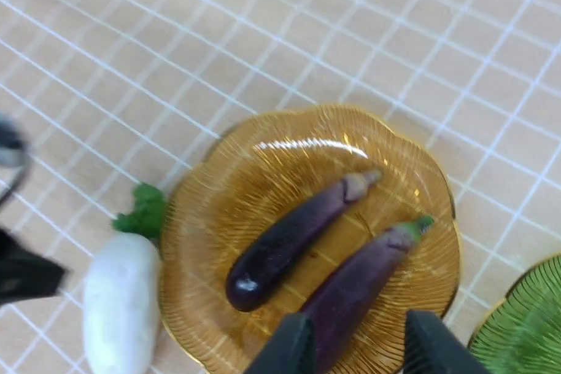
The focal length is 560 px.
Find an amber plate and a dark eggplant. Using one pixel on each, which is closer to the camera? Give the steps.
Amber plate: pixel (284, 154), depth: about 48.9 cm
Dark eggplant: pixel (262, 266), depth: about 43.5 cm
Comparison: 43.5 < 48.9
Answer: dark eggplant
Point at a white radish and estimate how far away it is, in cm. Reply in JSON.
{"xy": [120, 288], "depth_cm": 43.8}
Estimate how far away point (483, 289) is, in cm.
44.4
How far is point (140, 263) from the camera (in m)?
0.450
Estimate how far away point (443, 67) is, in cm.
51.4
